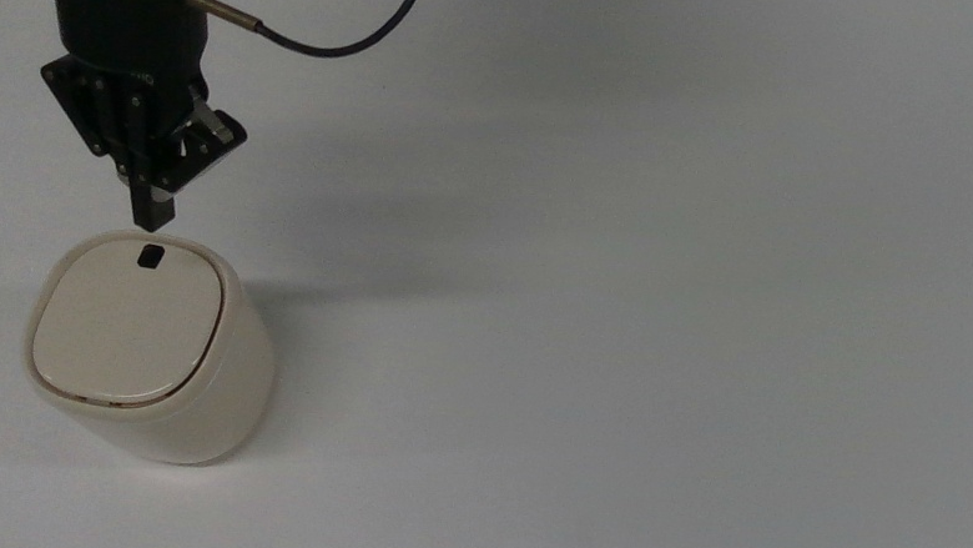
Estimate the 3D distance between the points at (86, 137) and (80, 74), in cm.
4.2
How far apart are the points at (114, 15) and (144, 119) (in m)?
0.071
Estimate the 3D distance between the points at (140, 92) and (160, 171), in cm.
5.7
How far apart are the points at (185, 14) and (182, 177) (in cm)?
10.1
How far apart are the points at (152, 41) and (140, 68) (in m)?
0.017
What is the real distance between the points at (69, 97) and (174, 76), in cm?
8.9
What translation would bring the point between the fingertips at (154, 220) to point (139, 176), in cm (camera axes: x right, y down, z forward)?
0.8, -2.4, -3.8
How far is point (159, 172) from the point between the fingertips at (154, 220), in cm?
5.0
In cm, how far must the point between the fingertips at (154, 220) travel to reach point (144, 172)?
5.0
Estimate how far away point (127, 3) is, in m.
0.554
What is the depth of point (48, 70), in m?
0.633
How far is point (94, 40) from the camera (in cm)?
56.6
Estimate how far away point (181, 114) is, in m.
0.610
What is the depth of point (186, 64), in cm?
59.6
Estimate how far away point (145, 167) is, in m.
0.644
